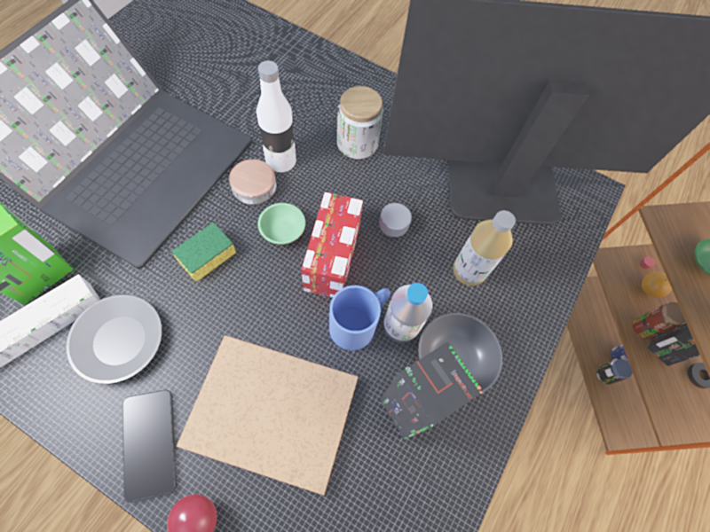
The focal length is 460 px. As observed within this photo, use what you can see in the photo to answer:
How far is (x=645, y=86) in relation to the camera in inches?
26.83

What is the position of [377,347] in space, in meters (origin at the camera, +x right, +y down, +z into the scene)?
(0.039, 0.138, 0.776)

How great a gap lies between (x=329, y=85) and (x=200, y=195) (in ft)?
1.284

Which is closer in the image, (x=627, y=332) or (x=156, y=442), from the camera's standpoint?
(x=156, y=442)

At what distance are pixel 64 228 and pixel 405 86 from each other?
25.88 inches

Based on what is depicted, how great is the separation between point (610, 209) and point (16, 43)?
1.124 m

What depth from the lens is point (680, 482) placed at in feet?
4.761

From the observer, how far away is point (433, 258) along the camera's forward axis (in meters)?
0.854

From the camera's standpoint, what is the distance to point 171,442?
68.7cm

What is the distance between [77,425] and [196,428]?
187 mm

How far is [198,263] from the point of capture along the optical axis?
78.1 centimetres

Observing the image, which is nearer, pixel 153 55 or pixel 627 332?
pixel 153 55

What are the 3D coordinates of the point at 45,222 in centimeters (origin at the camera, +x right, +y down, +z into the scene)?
(-56.8, -8.1, 83.8)

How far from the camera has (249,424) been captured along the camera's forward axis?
692 millimetres

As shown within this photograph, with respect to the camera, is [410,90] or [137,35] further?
[137,35]

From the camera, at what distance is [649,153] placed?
817 mm

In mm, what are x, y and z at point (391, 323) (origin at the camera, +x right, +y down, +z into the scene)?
(59, 91, 726)

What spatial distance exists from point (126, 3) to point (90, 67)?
4.041 ft

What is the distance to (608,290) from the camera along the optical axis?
1423 mm

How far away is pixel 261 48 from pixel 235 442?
2.808 feet

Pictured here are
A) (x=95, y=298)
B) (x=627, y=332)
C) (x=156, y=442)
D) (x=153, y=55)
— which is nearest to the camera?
(x=156, y=442)

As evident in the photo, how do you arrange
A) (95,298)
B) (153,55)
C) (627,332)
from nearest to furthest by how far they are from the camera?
(95,298) → (153,55) → (627,332)

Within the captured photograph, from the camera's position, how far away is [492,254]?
28.28 inches
